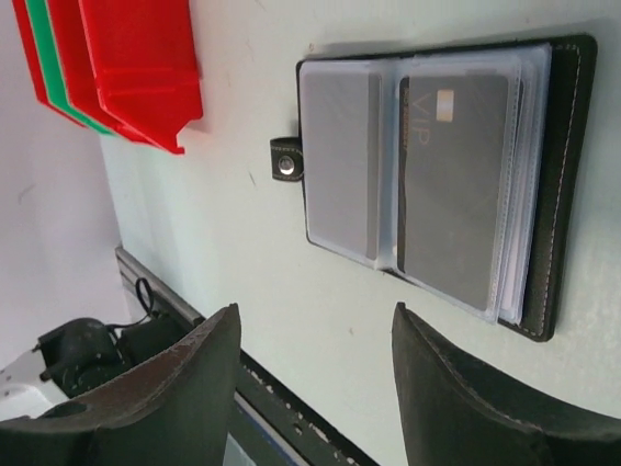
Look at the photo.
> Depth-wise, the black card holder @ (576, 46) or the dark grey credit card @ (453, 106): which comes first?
the black card holder
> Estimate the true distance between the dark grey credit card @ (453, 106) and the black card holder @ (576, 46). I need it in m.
about 0.043 metres
